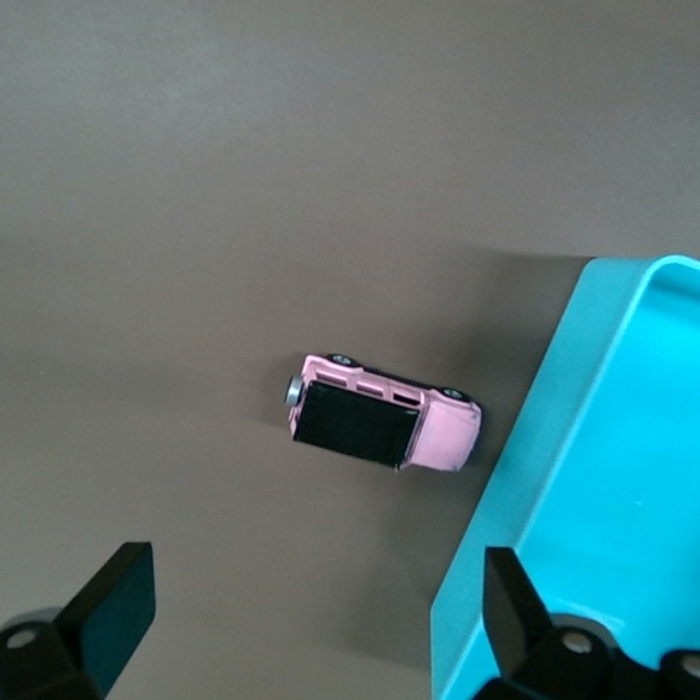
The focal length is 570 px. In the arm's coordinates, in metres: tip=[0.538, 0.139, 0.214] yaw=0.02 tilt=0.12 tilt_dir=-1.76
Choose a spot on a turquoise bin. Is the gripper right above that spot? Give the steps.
Turquoise bin: at (649, 481)
Going straight down, the gripper lands at: (347, 378)
Gap right in the picture ≈ 0.210 m
Gap up in the picture ≈ -0.088 m
Picture right, in the arm's axes = (cos(yaw), sin(yaw)) = (cos(0.02), sin(0.02)) = (1.000, 0.020)
Picture up, in the arm's axes = (-sin(yaw), cos(yaw)) = (-0.020, 1.000)
Move = gap right × picture right + gap up × picture up = 0.210 × (1.000, 0.020) + (-0.088) × (-0.020, 1.000) = (0.212, -0.084) m
Target = tip + move = (0.538, 0.139) + (0.212, -0.084) = (0.750, 0.055) m
Length of the move = √(0.212² + (-0.084)²) = 0.228 m
Lined up (within 0.02 m)? 0.228 ≥ 0.02, so no
